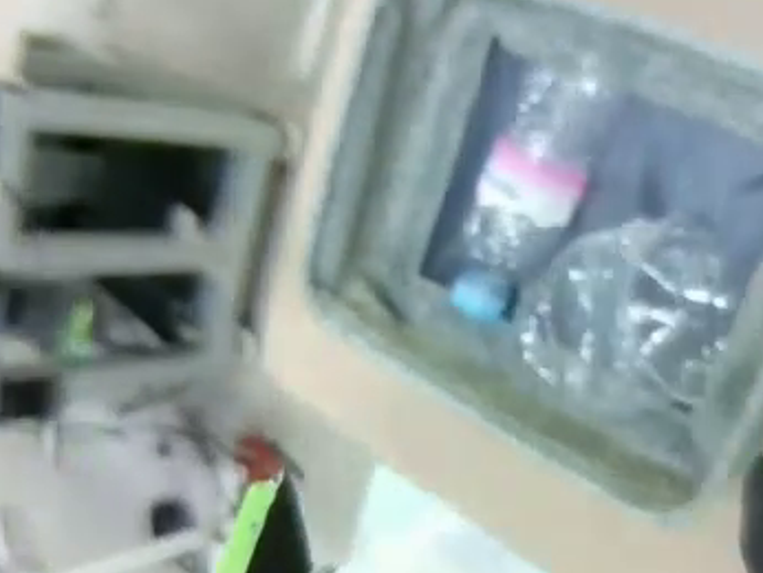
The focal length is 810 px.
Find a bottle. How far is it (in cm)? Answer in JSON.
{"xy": [532, 186], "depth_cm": 44.5}
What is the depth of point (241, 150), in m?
1.70
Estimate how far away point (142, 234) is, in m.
1.61
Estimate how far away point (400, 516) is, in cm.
73.9
